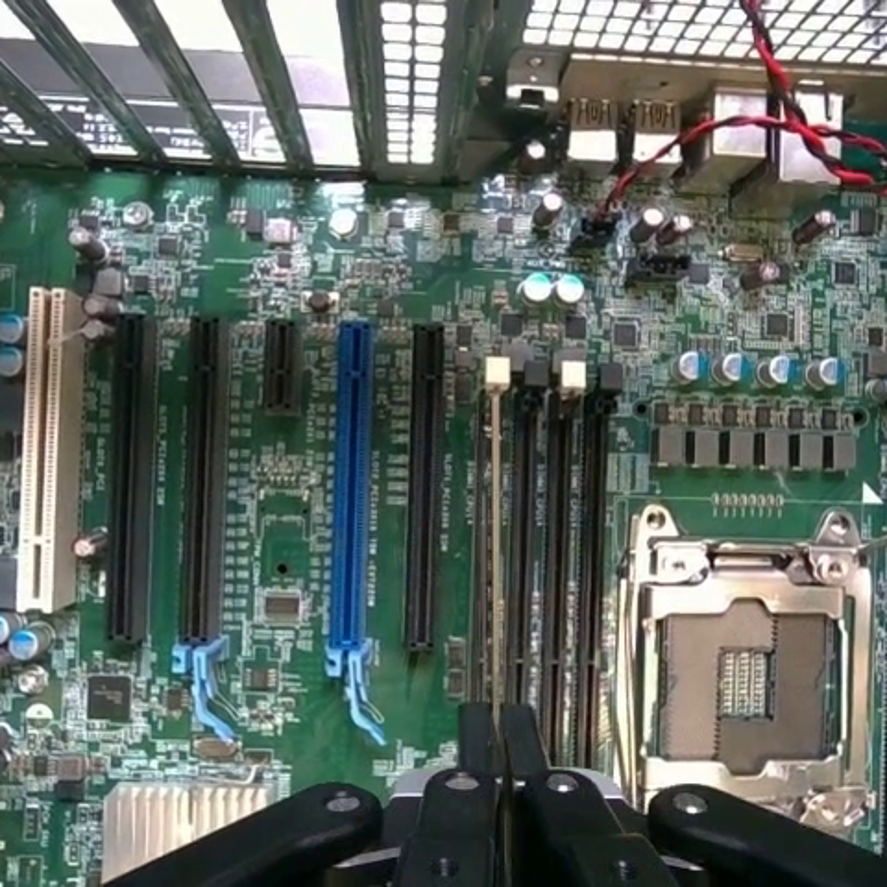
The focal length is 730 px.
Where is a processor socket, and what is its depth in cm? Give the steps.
Position in the image: (745, 664)
Edge pixels: (615, 664), (870, 672)
Apparent size = √((870 − 615)² + (672 − 664)²) = 255 px
Actual size ≈ 7.9 cm
Depth = focal length × actual size / apparent size = 730 × 7.9 / 255 = 22.6 cm
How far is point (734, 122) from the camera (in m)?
0.16
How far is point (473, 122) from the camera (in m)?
0.21
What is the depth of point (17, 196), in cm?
20.7
